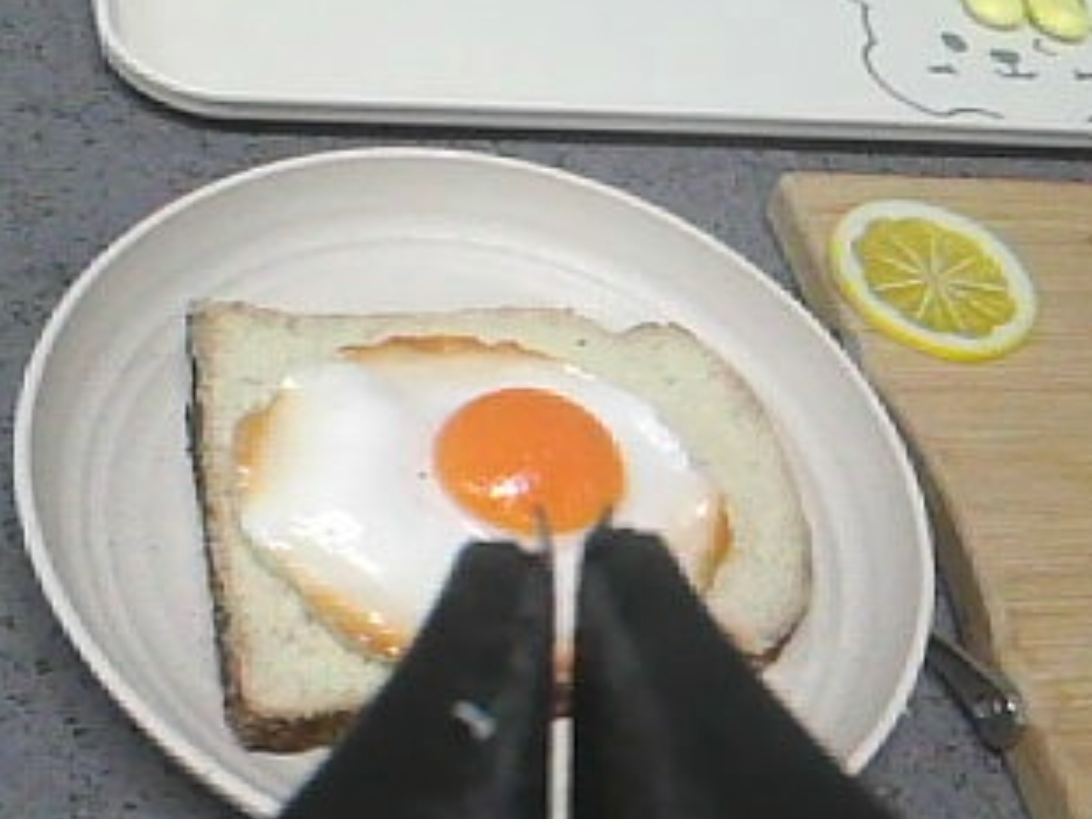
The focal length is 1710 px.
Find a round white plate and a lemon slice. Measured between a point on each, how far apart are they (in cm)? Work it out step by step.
Round white plate: pixel (341, 229), depth: about 42.2 cm
Lemon slice: pixel (925, 274), depth: about 45.9 cm
Offset across the image: about 15.2 cm
Depth offset = 45.9 - 42.2 = 3.7 cm
Total distance = sqrt(offset across the image^2 + depth offset^2) = sqrt(15.2^2 + 3.7^2) = 15.6 cm
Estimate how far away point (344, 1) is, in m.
0.51
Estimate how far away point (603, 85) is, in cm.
51.0
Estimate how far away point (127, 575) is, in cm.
34.3
